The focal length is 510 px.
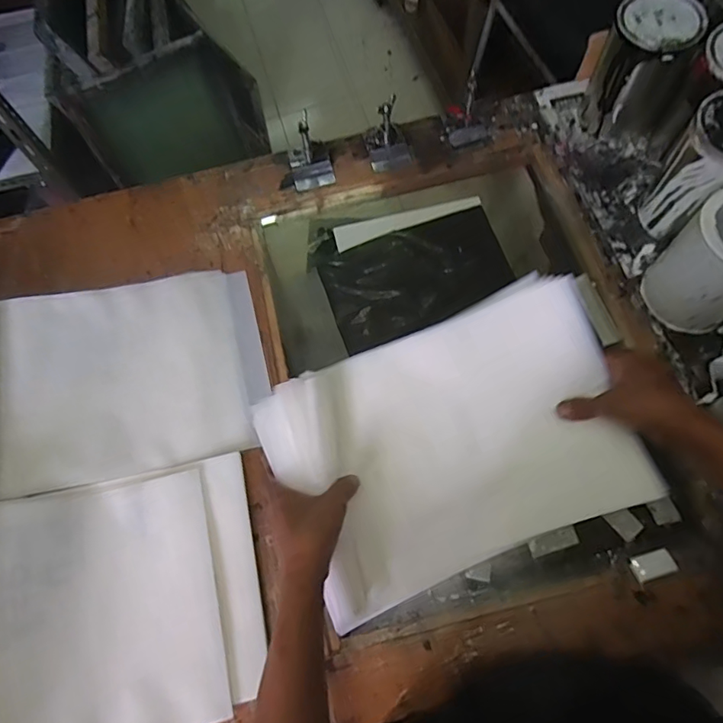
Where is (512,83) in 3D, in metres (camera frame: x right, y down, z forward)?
(0.423, -0.780, 1.427)

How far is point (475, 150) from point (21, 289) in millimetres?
665

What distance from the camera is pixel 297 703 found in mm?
383

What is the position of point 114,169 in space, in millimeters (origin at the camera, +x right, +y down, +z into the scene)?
(-672, -520, 1380)

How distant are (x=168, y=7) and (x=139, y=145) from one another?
1.532 feet

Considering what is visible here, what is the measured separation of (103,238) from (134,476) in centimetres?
36.1

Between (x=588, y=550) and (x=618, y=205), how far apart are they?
1.484 feet

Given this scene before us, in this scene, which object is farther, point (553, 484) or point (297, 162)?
point (297, 162)

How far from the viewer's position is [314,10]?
1872 millimetres

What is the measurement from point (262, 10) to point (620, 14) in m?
1.699

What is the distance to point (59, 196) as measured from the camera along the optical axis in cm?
140.4

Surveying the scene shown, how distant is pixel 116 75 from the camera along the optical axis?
124.9cm

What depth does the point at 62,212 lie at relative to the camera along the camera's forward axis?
2.420 ft

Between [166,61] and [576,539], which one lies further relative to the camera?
[166,61]

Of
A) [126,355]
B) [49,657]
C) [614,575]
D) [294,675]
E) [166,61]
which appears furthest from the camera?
[166,61]

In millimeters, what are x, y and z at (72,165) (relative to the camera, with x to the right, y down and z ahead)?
(-801, -543, 1407)

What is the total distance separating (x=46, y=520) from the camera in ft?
1.722

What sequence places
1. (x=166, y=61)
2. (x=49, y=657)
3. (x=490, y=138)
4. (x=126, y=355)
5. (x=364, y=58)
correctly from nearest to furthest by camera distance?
(x=49, y=657) < (x=126, y=355) < (x=490, y=138) < (x=166, y=61) < (x=364, y=58)

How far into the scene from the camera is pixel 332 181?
0.751 metres

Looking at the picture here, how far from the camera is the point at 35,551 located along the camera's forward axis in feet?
1.674

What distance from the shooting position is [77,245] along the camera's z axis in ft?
2.381

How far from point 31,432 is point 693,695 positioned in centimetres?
67.7

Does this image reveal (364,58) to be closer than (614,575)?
No
